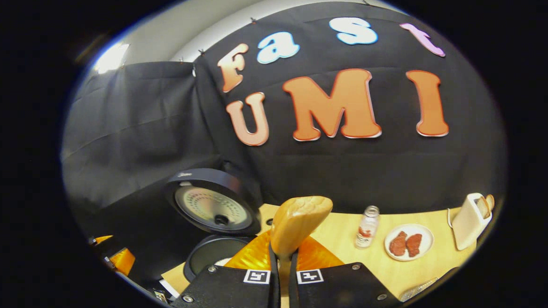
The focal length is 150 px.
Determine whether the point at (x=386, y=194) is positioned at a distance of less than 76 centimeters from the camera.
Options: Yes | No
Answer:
Yes
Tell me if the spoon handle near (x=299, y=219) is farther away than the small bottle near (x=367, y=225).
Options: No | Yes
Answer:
No
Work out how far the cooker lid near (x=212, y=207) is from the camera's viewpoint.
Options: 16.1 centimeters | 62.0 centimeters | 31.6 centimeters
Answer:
31.6 centimeters
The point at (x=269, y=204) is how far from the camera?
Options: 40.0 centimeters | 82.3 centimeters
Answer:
82.3 centimeters
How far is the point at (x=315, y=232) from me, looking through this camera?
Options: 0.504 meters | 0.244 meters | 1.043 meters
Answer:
0.504 meters
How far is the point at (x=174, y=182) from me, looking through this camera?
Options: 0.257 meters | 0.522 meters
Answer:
0.257 meters
